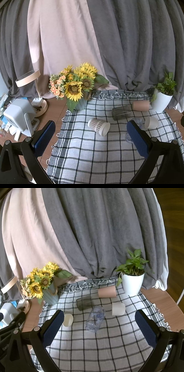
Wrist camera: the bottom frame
max dimension of the pink cup @ (107, 291): 4.2 in
viewer distance to the white cup @ (118, 309): 15.7 in
width of the pink cup @ (107, 291) in scene: 2.6 in
point-to-point distance the white potted plant @ (133, 278)–the pink cup @ (107, 291): 6.8 in
